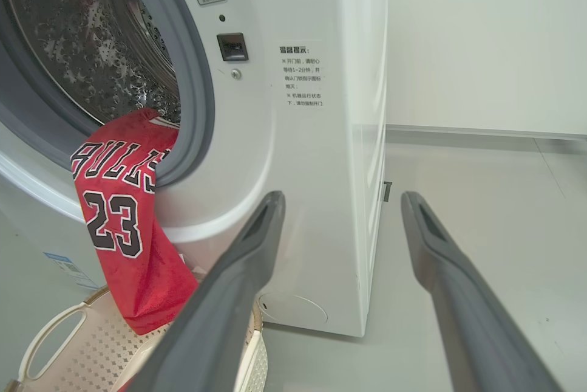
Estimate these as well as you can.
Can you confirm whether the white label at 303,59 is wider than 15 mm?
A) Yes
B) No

A) Yes

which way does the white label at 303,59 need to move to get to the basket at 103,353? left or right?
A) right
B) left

B) left

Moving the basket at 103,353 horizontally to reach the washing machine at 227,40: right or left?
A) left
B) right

B) right

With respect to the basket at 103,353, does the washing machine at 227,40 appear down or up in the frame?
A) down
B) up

B) up

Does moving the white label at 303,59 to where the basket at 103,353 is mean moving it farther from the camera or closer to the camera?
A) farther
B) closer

A) farther

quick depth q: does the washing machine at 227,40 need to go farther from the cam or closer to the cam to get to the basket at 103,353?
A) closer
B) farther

B) farther

